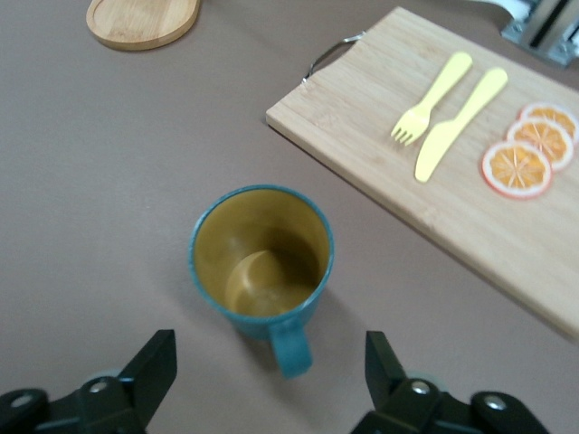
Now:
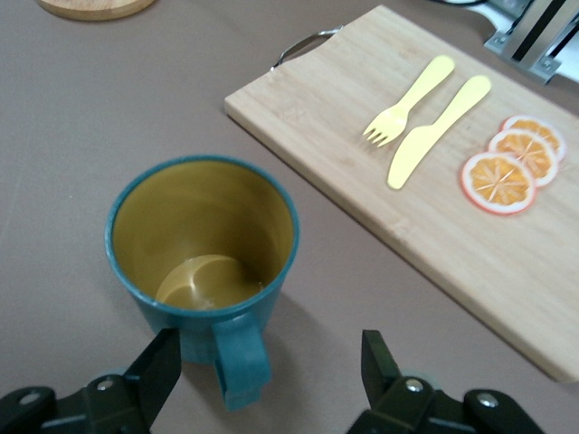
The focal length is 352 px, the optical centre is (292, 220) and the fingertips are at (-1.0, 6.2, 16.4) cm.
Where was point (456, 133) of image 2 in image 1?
[476, 125]
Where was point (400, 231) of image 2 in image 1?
[428, 218]
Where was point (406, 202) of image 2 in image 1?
[433, 193]
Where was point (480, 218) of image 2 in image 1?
[501, 202]
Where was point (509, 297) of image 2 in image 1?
[529, 271]
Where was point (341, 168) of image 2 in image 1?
[373, 166]
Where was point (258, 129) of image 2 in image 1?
[297, 137]
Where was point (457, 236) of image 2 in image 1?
[480, 220]
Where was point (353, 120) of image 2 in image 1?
[380, 122]
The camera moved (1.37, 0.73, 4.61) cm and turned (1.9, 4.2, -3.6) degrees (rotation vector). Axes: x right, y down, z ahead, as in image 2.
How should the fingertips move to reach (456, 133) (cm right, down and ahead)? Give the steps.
Same point in image 1: (476, 125)
Lens distortion: small
With the camera's turn undone = (476, 125) rotated by (-1.9, -4.2, 3.6) degrees = (448, 151)
Parallax in y = 151 - 133 = 18 px
Pixels from centre = 151 - 220 = -69 px
Depth = (focal length * move down - pixels from centre * move ahead) / parallax = (352 * 0.73 - (-69) * 4.61) / 18 = (256.96 - (-318.09)) / 18 = 575.05 / 18 = 31.9 cm
Right of the camera: about 15.0 cm
Down from the camera: about -8.0 cm
From the fingertips = (right, down, depth) - fingertips = (15.0, -8.0, 31.9) - (-1.0, 6.2, 16.4) = (16.0, -14.2, 15.5) cm
Would the fingertips close on that exact spot? no
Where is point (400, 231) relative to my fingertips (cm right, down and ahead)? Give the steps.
Same point in image 1: (428, 218)
Lens distortion: small
With the camera's turn undone = (428, 218) rotated by (-1.9, -4.2, 3.6) degrees = (399, 237)
Parallax in y = 237 - 231 = 6 px, too small to triangulate
Depth: about 25.8 cm
Right of the camera = (x - centre x) * depth / focal length = (400 - 292) * 25.8 / 352 = 7.9 cm
Down from the camera = (y - centre y) * depth / focal length = (231 - 220) * 25.8 / 352 = 0.8 cm
From the fingertips = (right, down, depth) - fingertips = (7.9, 0.8, 25.8) - (-1.0, 6.2, 16.4) = (8.9, -5.4, 9.4) cm
Would the fingertips close on that exact spot? no
